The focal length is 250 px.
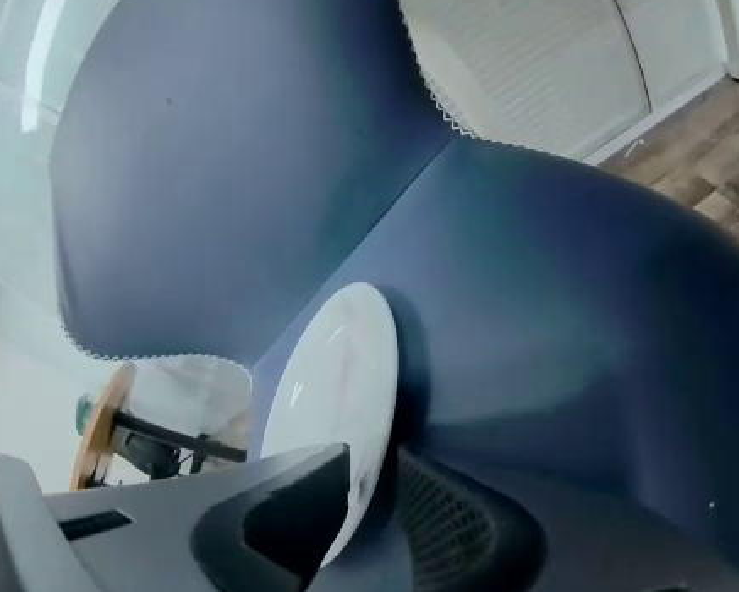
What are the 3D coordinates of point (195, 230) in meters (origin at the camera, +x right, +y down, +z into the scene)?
(-0.158, -0.062, 0.208)

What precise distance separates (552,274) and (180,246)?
0.933 feet

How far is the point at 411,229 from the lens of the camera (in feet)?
0.631

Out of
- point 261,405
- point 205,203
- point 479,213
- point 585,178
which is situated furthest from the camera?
point 261,405

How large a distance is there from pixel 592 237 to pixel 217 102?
25.7 centimetres

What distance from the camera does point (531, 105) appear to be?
49.3 centimetres

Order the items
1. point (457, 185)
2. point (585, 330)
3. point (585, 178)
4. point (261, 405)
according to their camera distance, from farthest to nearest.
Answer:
point (261, 405), point (457, 185), point (585, 178), point (585, 330)

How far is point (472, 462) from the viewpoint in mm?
89

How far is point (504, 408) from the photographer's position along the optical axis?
9.0 cm

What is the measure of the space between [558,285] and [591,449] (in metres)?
0.067

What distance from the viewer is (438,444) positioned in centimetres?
10.3

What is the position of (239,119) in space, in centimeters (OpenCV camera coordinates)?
(-10.0, -13.9, 17.0)

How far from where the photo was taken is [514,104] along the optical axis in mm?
492

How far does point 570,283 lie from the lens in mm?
94

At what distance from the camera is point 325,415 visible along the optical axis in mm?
155

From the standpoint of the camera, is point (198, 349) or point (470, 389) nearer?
point (470, 389)

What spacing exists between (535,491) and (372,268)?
177 millimetres

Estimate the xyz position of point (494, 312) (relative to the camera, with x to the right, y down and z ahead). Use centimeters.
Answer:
(6.0, 0.7, 11.6)

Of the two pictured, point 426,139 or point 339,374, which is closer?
point 339,374

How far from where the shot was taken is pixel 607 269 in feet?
0.272

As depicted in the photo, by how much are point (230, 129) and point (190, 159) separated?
0.143ft

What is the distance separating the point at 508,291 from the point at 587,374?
0.173ft

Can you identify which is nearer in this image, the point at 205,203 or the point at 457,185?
the point at 457,185
